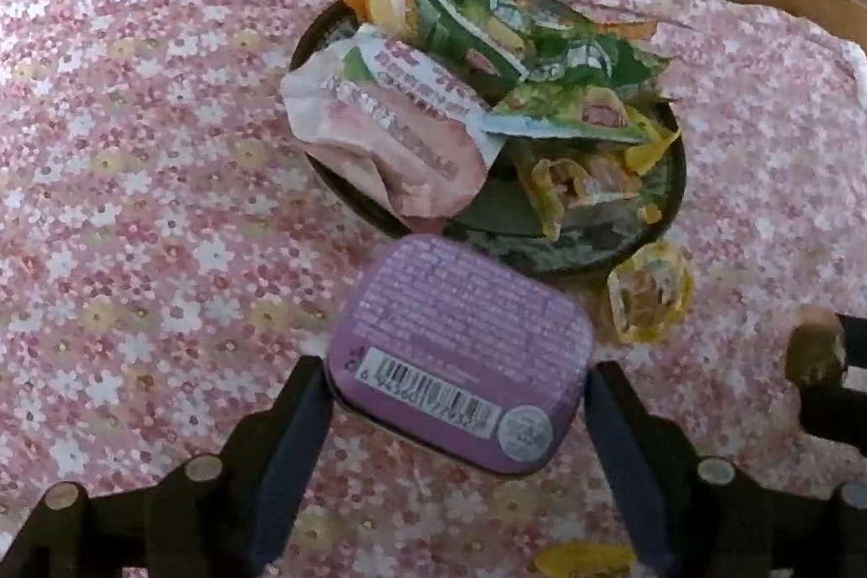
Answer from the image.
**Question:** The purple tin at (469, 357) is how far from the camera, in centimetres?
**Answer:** About 11.1 centimetres.

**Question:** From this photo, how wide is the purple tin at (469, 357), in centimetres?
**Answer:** About 5.7 centimetres.

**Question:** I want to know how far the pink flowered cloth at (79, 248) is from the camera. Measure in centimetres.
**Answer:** About 15.0 centimetres.

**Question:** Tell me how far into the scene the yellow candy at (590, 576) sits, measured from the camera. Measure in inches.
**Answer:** About 4.7 inches.

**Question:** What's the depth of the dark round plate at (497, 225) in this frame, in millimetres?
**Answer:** About 190 millimetres.

